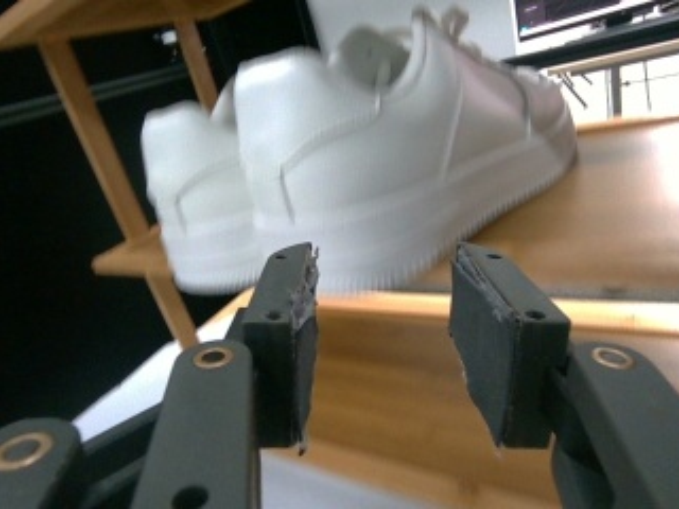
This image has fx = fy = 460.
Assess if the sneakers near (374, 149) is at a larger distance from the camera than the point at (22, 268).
no
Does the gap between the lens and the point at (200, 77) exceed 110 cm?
no
